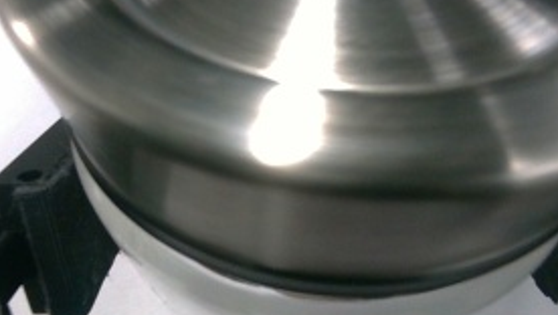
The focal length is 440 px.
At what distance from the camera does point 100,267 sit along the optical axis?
0.289ft

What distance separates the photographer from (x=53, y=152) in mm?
83

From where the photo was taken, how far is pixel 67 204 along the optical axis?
0.255 feet

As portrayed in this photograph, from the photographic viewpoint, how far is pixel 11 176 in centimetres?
7.5

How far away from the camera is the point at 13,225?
7.5cm

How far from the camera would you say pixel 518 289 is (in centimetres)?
19.7

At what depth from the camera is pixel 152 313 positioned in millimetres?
173

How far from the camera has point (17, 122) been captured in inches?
8.46

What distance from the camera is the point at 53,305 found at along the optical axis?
0.260ft
